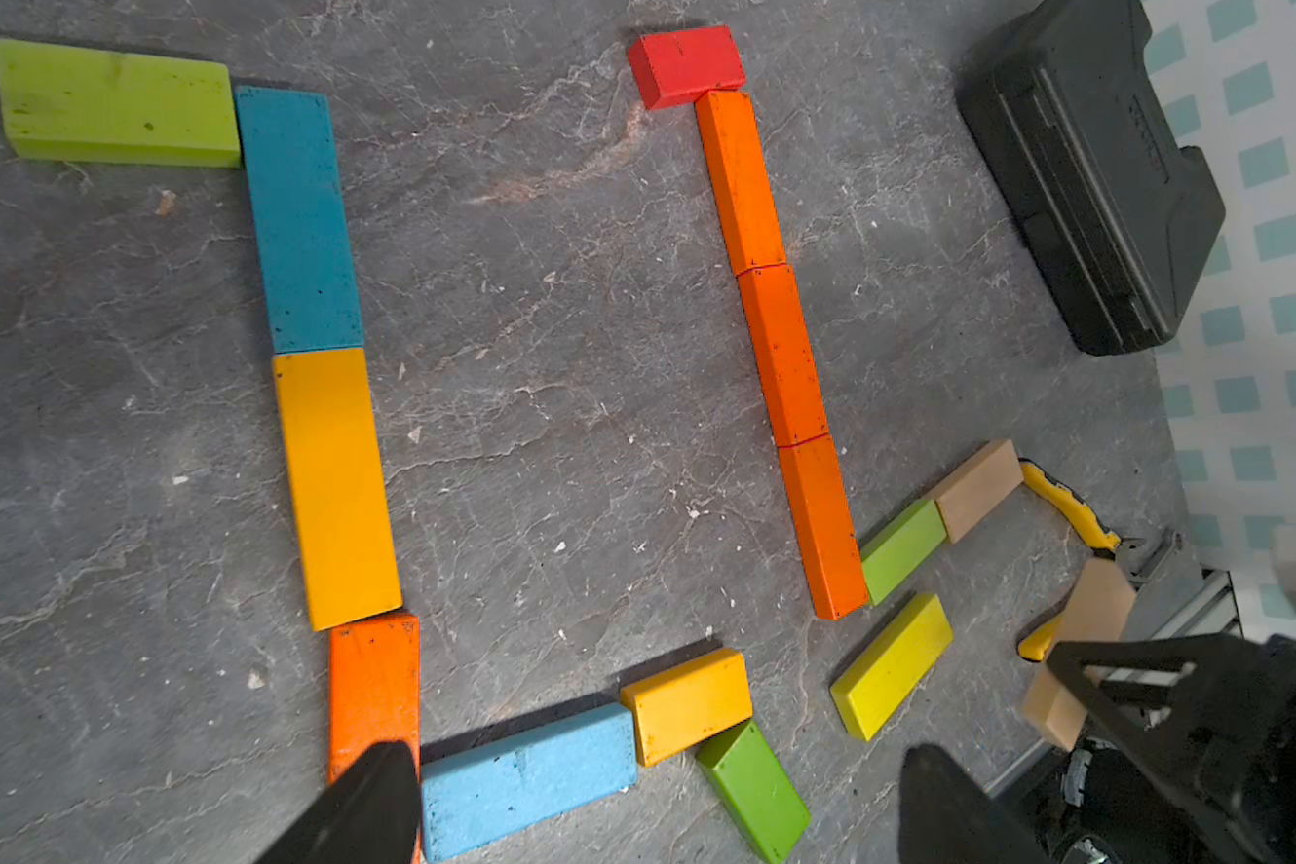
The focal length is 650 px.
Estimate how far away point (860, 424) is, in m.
0.39
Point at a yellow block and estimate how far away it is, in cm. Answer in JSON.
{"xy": [336, 471], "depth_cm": 23.0}
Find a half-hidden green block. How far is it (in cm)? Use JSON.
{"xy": [90, 102], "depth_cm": 20.5}
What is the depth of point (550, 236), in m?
0.30
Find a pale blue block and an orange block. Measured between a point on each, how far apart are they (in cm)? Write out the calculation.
Pale blue block: pixel (563, 764), depth ~ 26.0 cm
Orange block: pixel (375, 646), depth ~ 22.9 cm
Offset across the image ~ 8.2 cm
Depth offset = 26.0 - 22.9 = 3.1 cm
Distance = sqrt(offset across the image**2 + depth offset**2) = sqrt(8.2**2 + 3.1**2) = 8.8 cm
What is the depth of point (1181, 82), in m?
0.59
